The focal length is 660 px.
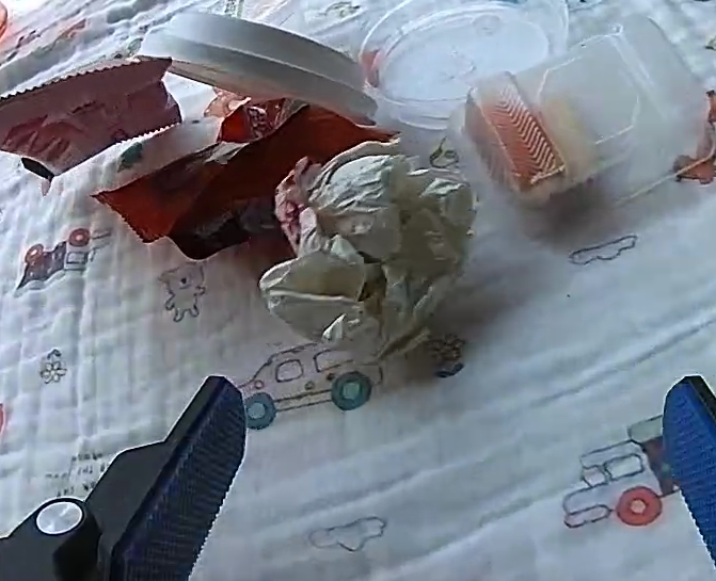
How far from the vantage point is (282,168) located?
227 mm

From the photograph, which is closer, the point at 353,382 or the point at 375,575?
the point at 375,575

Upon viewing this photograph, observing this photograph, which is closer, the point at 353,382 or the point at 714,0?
the point at 353,382

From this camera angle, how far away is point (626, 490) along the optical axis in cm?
15.7

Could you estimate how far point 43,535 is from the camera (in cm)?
7.6

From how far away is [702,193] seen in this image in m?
0.195

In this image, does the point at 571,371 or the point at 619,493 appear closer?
the point at 619,493

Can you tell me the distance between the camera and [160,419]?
221 millimetres

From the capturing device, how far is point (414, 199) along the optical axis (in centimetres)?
19.2

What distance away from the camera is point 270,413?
20.9cm

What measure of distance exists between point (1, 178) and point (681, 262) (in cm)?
34.7

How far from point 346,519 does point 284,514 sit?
0.020 m

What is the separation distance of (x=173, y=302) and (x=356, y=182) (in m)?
0.100

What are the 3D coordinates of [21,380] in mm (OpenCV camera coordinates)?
(-143, 41, 252)

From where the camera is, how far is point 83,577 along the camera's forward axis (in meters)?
0.074

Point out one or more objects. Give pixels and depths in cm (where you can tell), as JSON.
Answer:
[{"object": "pink foil wrapper", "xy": [82, 119]}, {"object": "white lid", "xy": [269, 61], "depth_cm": 19.7}, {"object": "crumpled paper wad", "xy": [376, 253], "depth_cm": 19.2}]

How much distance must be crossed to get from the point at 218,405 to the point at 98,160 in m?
0.243

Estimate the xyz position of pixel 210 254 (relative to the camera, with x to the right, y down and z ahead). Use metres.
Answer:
(-0.053, -0.012, 0.234)
